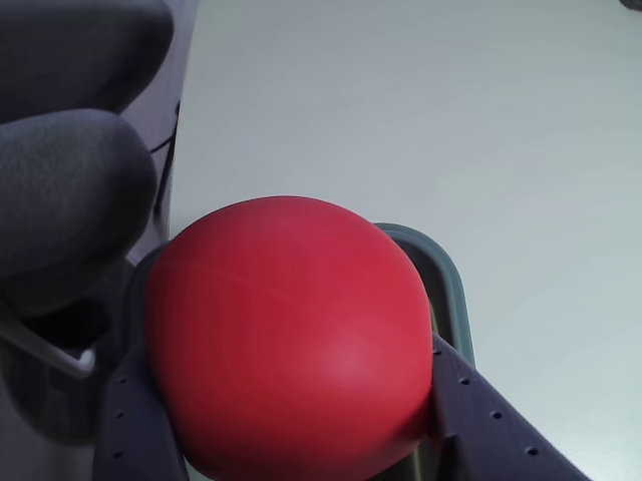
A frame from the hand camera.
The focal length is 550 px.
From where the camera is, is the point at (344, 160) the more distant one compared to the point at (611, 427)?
yes
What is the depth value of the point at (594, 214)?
approx. 29.8cm
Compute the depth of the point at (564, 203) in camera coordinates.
approx. 30.2cm
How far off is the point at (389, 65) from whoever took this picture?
approx. 36.0cm
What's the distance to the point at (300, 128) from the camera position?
approx. 32.9cm
